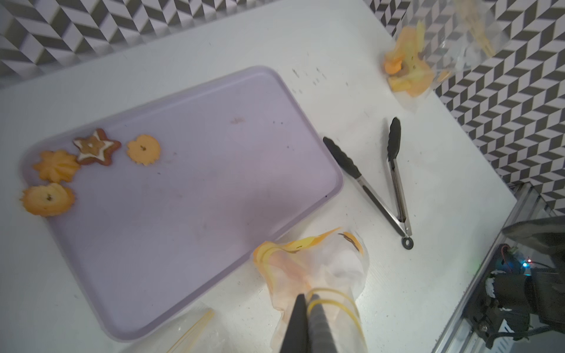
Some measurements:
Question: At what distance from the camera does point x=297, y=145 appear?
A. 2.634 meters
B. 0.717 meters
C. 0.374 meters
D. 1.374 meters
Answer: C

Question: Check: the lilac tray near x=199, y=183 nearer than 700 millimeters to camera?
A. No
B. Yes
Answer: B

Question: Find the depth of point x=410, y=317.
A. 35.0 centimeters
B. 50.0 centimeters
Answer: A

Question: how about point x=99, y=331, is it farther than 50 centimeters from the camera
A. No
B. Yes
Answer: A

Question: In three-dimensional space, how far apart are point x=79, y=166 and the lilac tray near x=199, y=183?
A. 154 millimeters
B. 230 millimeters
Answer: A

